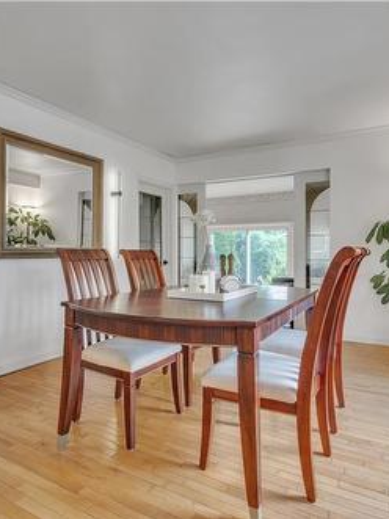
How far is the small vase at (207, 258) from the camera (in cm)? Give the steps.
Opposite edges: (208, 243), (205, 272)
True size ≈ 17.8 cm
Size in pixels = sqrt((208 - 205)^2 + (272 - 243)^2) = 29 px
Focal length ≈ 370 px
Distance from the camera = focal length * true size / size in pixels = 370 * 17.8 / 29 = 227.1 cm
